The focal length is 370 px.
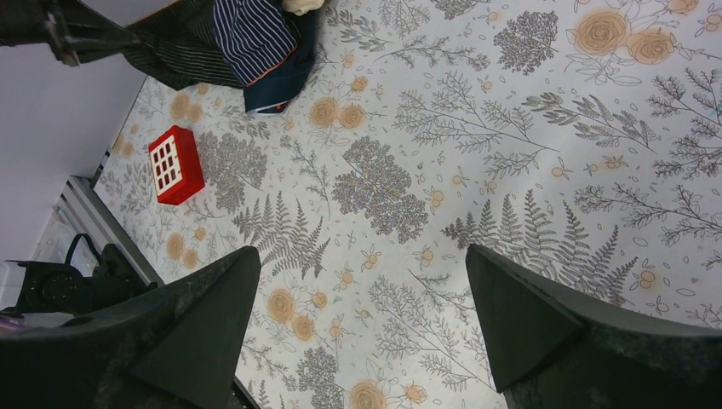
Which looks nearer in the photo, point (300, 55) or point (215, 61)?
point (300, 55)

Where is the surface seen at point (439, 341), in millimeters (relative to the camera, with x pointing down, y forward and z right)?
(127, 351, 72)

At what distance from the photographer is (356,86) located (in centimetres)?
43.0

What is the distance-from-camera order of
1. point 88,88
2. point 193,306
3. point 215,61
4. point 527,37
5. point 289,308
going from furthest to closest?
1. point 88,88
2. point 215,61
3. point 289,308
4. point 527,37
5. point 193,306

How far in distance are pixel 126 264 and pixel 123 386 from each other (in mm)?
617

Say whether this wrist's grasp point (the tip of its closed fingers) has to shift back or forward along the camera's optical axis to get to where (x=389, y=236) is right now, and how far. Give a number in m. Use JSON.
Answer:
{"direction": "forward", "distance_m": 0.239}

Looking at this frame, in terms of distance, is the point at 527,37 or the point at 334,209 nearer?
the point at 527,37

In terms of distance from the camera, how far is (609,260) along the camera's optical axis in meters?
0.30

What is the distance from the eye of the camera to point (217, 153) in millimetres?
525

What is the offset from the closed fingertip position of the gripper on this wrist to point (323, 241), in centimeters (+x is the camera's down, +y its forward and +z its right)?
(1.9, 27.5, -4.6)

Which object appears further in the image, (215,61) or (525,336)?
(215,61)

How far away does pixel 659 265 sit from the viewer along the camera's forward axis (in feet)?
0.92

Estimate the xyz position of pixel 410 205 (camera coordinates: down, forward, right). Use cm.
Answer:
(-0.3, 38.1, 4.8)

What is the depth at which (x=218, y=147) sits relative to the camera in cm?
52.5

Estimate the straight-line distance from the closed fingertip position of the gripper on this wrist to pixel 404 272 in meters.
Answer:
0.23

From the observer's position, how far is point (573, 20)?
33.1 cm

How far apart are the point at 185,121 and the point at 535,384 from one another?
0.60m

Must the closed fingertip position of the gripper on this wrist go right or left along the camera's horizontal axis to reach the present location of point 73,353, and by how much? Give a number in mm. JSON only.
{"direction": "left", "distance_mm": 44}

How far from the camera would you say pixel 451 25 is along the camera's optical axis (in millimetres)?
384

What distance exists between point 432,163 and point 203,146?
35.3cm

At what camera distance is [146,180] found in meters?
0.59

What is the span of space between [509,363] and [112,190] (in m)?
0.72

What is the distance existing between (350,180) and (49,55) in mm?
567

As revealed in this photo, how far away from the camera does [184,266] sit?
0.53 meters

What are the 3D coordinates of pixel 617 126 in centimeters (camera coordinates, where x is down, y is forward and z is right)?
(-6.9, 30.5, 21.2)

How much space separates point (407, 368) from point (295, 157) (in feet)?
0.90

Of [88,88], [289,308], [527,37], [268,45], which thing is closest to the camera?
[527,37]
